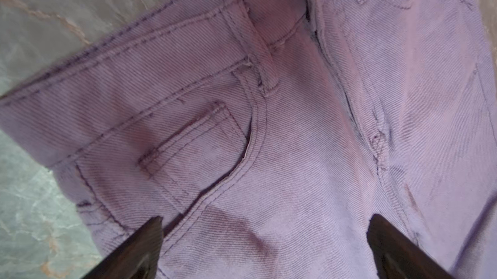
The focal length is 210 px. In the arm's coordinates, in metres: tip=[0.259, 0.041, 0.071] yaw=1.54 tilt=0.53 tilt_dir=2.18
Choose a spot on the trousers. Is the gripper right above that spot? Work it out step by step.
Trousers: pixel (289, 105)
Going straight down, the gripper lands at: (231, 173)
Gap right in the picture ≈ 0.045 m
Gap up in the picture ≈ 0.042 m
Picture right, in the arm's axes = (cos(yaw), sin(yaw)) = (cos(1.54), sin(1.54)) = (0.031, 1.000)
Picture up, in the arm's axes = (-sin(yaw), cos(yaw)) = (-1.000, 0.031)
Move = gap right × picture right + gap up × picture up = 0.045 × (0.031, 1.000) + 0.042 × (-1.000, 0.031) = (-0.041, 0.046) m
Goal = tip + move = (0.259, 0.041) + (-0.041, 0.046) = (0.218, 0.087) m
Length of the move = √((-0.041)² + 0.046²) = 0.062 m
Lined up (within 0.02 m)? 0.062 ≥ 0.02, so no
